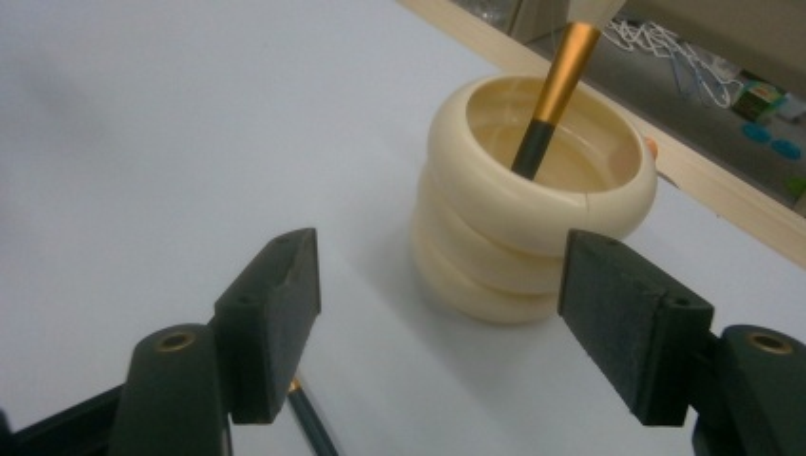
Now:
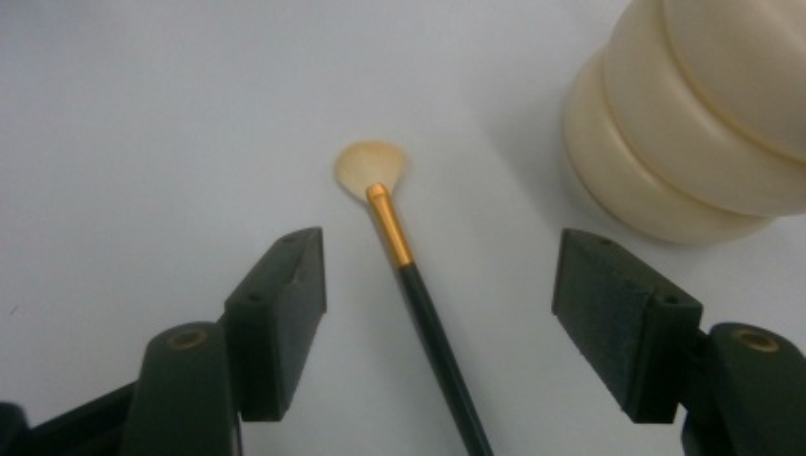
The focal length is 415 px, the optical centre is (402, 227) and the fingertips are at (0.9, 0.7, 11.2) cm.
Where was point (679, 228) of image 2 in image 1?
[506, 313]
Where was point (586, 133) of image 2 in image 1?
[423, 257]
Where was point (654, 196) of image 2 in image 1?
[478, 293]
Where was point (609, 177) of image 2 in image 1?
[444, 284]
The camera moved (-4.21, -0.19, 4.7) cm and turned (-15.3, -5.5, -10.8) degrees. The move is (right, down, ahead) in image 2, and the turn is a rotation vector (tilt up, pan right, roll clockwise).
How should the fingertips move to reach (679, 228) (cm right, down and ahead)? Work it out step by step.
In image 1: (506, 313)
Lens distortion: small
Without the rotation = (506, 313) rotated by (15.3, 5.5, 10.8) degrees = (538, 224)
Parallax in x = 538 - 679 = -141 px
Pixels from centre = 538 - 402 = 136 px
Depth = (focal length · move right - pixels from centre · move ahead) / parallax = (415 · (-4.21) - 136 · 4.7) / (-141) = (-1747.15 - 639.2) / (-141) = -2386.35 / (-141) = 16.9 cm
Right of the camera ≈ 11.4 cm
Down from the camera ≈ 0.0 cm
From the fingertips = (right, down, depth) - fingertips = (11.4, 0.0, 16.9) - (0.9, 0.7, 11.2) = (10.5, -0.7, 5.7) cm
Would the fingertips close on that exact spot? no
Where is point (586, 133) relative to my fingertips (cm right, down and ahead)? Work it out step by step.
In image 1: (423, 257)
Lens distortion: small
Without the rotation = (423, 257) rotated by (15.3, 5.5, 10.8) degrees = (468, 153)
Parallax in x = 468 - 586 = -118 px
Pixels from centre = 468 - 402 = 66 px
Depth = (focal length · move right - pixels from centre · move ahead) / parallax = (415 · (-4.21) - 66 · 4.7) / (-118) = (-1747.15 - 310.2) / (-118) = -2057.35 / (-118) = 17.4 cm
Right of the camera = (x - centre x) · depth / focal length = (586 - 402) · 17.4 / 415 = 7.7 cm
Down from the camera = (y - centre y) · depth / focal length = (133 - 227) · 17.4 / 415 = -3.9 cm
From the fingertips = (right, down, depth) - fingertips = (7.7, -3.9, 17.4) - (0.9, 0.7, 11.2) = (6.8, -4.6, 6.2) cm
Would the fingertips close on that exact spot? no
